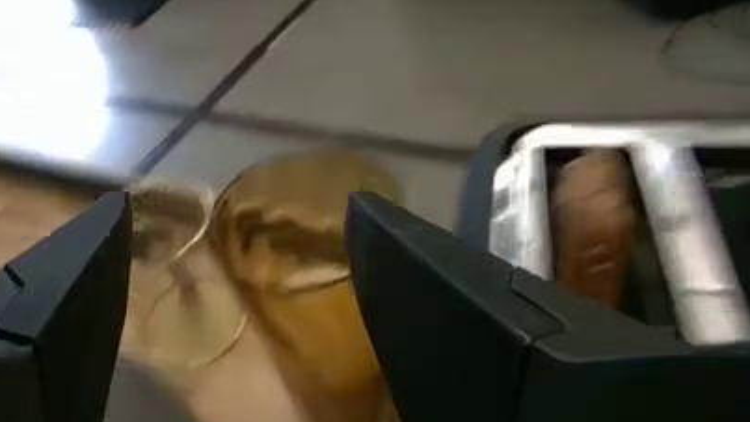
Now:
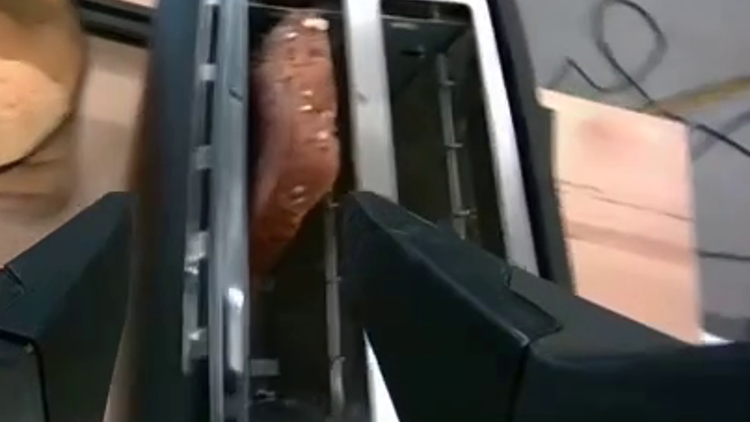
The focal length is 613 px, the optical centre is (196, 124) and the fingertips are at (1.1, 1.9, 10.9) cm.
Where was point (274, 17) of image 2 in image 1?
[569, 163]
